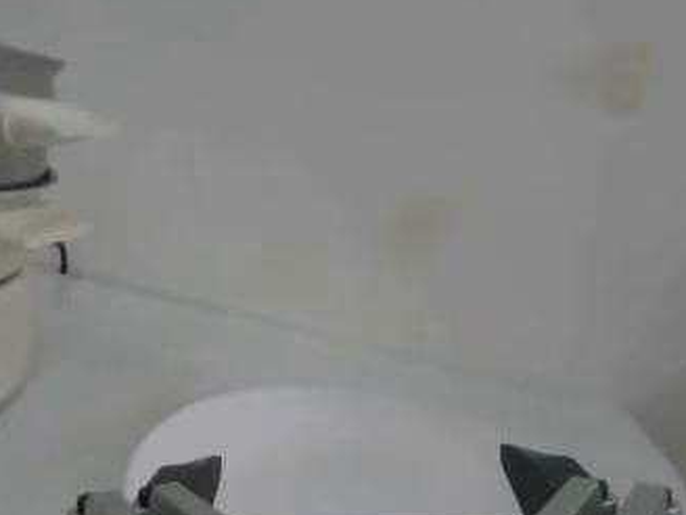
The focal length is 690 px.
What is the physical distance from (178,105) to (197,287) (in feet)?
0.62

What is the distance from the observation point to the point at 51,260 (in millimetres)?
737

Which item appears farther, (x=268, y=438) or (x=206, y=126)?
(x=206, y=126)

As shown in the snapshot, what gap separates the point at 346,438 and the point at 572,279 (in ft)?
1.09

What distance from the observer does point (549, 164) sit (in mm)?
686

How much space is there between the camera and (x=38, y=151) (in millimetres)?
404

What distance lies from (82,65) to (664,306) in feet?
2.12

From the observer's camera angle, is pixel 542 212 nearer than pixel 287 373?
No

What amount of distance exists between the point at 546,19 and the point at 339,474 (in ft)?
1.54

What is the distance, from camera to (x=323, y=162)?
2.307 feet

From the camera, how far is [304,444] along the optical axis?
0.46 metres

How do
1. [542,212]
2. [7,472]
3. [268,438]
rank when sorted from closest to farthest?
[7,472] < [268,438] < [542,212]

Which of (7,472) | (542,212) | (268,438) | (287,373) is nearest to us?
(7,472)

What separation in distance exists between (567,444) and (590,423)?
7.7 cm

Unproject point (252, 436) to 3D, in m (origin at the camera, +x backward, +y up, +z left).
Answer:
(-0.452, -0.119, 0.061)

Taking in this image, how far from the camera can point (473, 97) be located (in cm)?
68.2

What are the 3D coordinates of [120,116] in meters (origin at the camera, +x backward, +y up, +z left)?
(-0.722, 0.145, 0.232)

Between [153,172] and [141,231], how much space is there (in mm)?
63

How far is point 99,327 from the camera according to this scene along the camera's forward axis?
616 mm

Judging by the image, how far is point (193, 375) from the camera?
0.56m

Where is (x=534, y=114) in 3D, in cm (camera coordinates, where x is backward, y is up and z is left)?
(-68.0, 13.7, -18.5)

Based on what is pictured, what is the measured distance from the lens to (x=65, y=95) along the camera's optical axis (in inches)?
28.51

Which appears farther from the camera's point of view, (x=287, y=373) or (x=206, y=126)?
(x=206, y=126)
